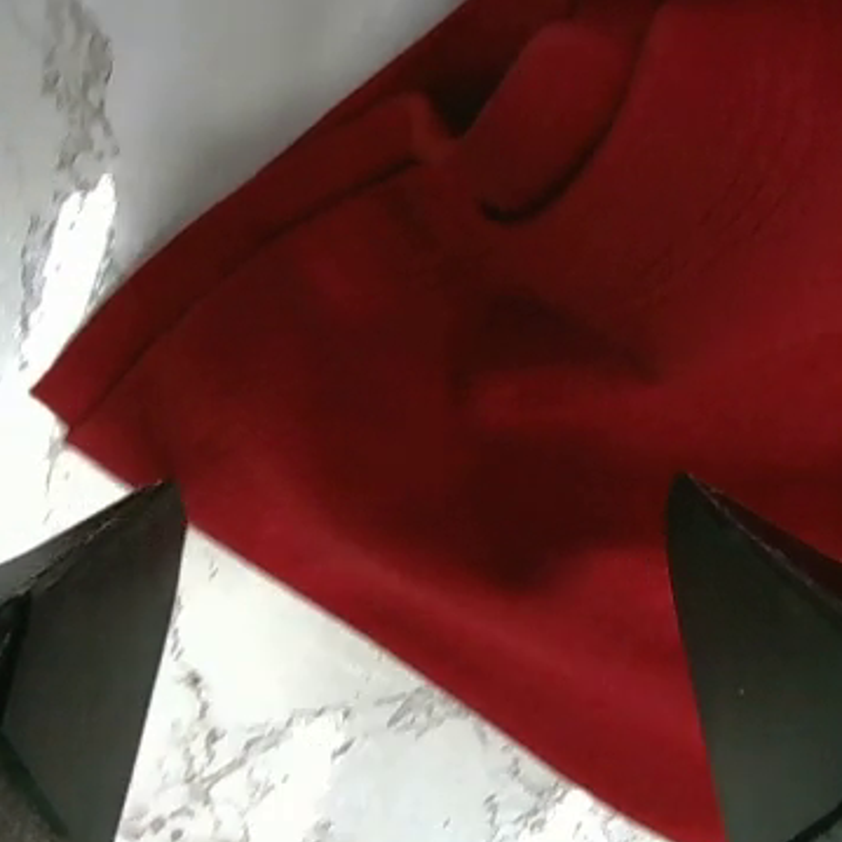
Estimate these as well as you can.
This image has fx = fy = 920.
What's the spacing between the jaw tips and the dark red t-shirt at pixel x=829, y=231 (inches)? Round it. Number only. 3
